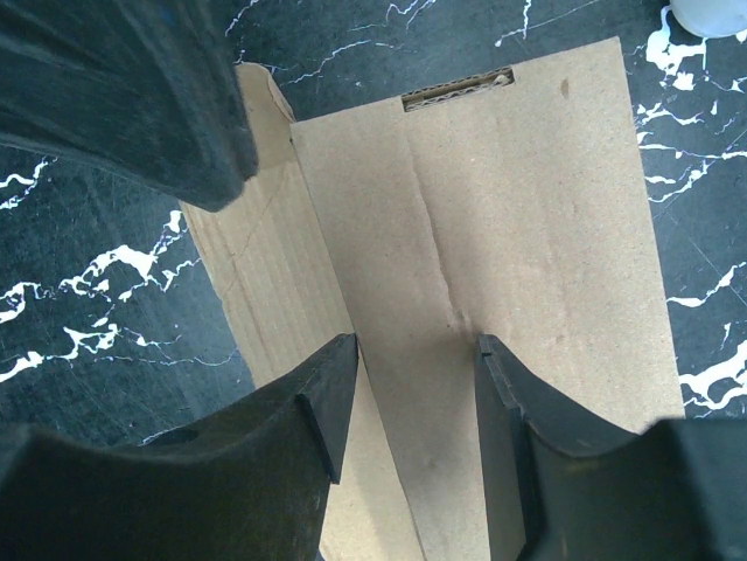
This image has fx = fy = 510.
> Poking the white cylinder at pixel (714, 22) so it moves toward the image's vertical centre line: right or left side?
Right.
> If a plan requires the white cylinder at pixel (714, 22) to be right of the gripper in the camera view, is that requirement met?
Yes.
